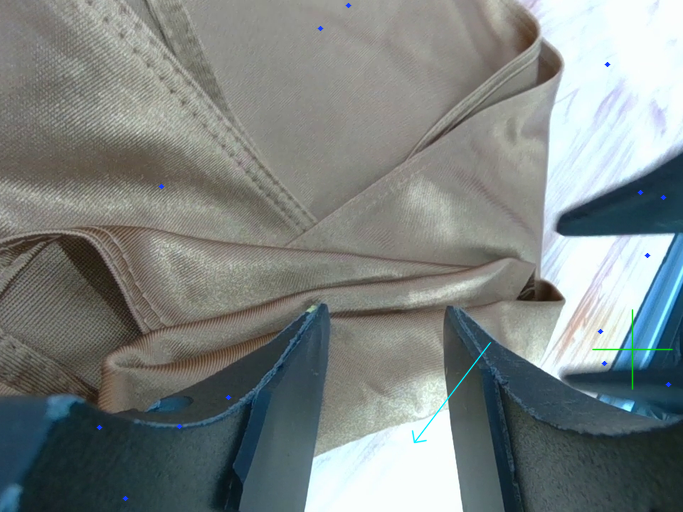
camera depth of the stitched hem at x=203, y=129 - 136 mm
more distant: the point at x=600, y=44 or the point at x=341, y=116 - the point at x=600, y=44
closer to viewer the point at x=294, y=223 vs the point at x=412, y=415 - the point at x=294, y=223
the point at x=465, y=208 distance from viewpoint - 210 mm
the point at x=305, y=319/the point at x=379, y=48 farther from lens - the point at x=379, y=48
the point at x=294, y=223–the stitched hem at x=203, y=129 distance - 41 mm
